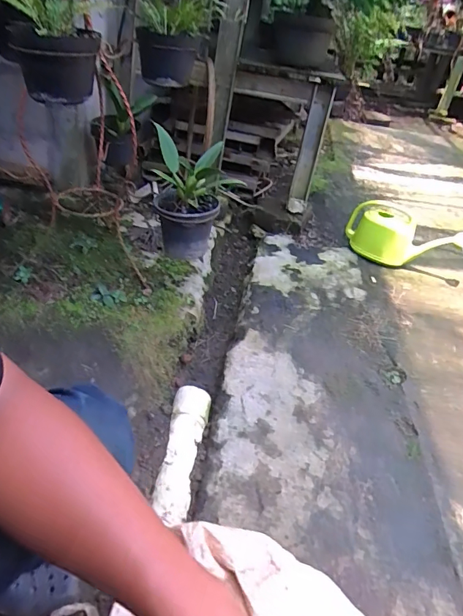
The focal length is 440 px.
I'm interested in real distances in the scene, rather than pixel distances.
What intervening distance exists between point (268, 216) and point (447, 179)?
49.55 inches

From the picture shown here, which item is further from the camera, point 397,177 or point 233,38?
point 397,177

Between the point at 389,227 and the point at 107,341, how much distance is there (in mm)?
1055

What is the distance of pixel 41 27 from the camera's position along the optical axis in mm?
779

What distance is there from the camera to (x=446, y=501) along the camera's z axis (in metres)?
0.888

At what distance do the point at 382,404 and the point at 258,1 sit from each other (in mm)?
1492

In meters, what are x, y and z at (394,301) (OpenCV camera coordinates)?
(0.510, -0.022, 1.421)

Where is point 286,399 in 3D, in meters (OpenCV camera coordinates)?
(0.125, 0.206, 1.037)

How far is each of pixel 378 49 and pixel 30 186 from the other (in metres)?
1.720

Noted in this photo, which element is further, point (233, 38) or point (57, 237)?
point (57, 237)

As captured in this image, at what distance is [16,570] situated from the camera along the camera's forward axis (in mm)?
401

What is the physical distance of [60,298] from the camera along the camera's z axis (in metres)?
1.209

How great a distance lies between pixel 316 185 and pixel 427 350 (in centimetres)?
111.4

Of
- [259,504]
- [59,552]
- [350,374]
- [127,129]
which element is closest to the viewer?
[59,552]

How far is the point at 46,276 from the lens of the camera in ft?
4.171

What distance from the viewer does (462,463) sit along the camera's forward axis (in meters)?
0.959

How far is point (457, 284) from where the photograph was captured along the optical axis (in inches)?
61.52

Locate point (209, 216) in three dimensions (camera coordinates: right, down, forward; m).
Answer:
(-0.053, -0.217, 1.038)

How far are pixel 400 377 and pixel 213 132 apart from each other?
113.0cm

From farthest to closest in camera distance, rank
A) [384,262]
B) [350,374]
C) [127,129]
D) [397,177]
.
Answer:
[397,177] → [384,262] → [127,129] → [350,374]

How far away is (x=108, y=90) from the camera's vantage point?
134.0cm

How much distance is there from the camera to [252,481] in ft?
2.853
